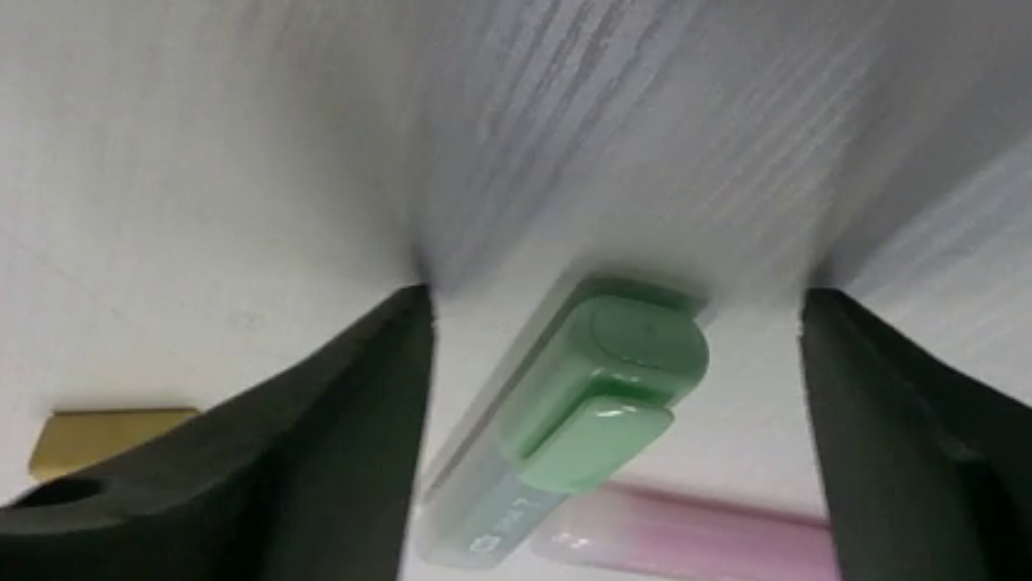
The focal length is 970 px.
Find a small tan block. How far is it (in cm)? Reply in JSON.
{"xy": [80, 436], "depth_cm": 18.7}
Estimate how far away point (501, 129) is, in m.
0.120
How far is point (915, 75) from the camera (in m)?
0.111
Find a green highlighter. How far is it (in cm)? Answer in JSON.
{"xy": [614, 358], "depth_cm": 13.3}
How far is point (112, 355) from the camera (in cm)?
17.0
